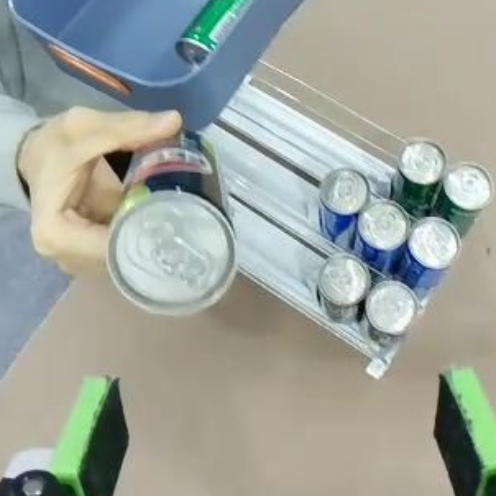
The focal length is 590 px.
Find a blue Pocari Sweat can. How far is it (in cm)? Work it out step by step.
Pixel: (342, 191)
Edges: (321, 199), (359, 213)
Apparent span = √((359 − 321)² + (213 − 199)²) = 40 px
True span ≈ 4.1 cm
Depth = focal length × true span ÷ apparent span = 590 × 4.1 ÷ 40 = 60.5 cm
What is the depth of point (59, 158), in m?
0.33
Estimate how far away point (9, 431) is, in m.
0.66
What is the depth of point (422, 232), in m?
0.57
